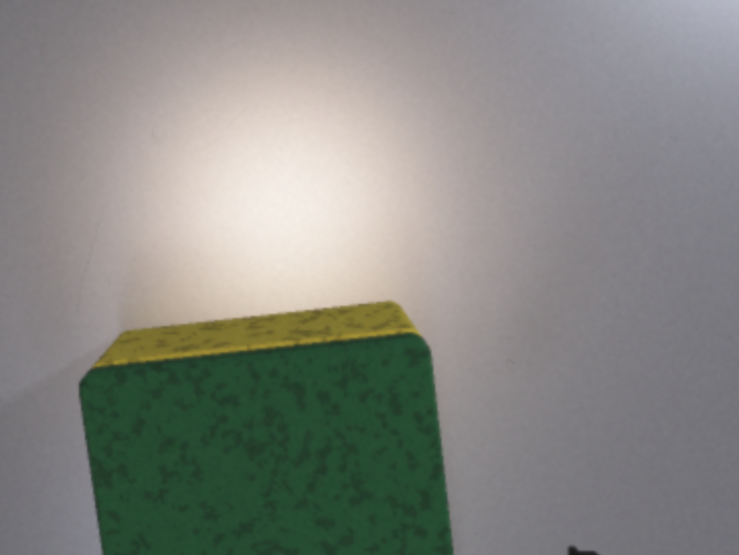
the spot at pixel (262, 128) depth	176 mm
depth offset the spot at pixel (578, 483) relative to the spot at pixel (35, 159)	30 mm
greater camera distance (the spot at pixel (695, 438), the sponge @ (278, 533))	the spot at pixel (695, 438)
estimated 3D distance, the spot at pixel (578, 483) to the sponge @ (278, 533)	83 mm
